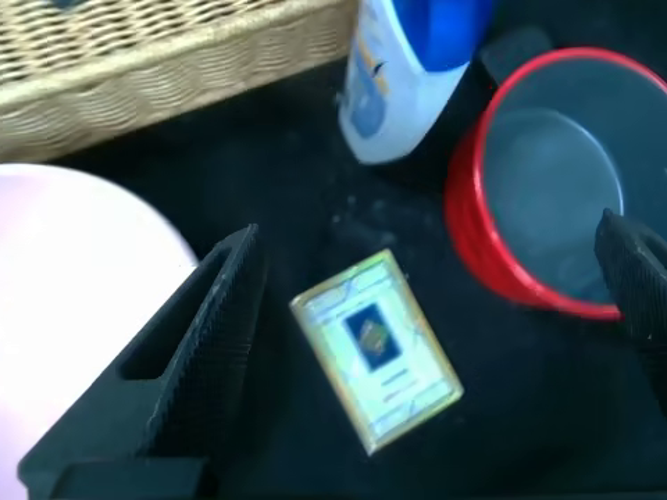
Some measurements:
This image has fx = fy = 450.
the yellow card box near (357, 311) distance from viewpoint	25.6 cm
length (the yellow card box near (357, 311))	9.6 cm
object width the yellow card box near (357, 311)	6.4 cm
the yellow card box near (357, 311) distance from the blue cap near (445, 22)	16.2 cm
